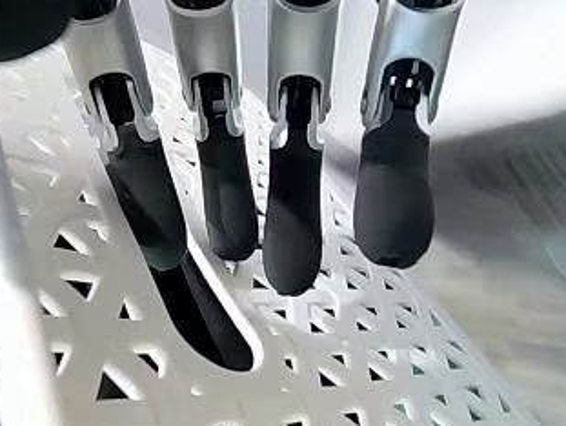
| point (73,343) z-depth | 72 millimeters. |
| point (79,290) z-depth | 80 millimeters. |
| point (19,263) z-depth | 76 millimeters. |
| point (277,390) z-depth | 95 millimeters. |
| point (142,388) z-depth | 75 millimeters. |
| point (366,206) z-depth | 128 millimeters. |
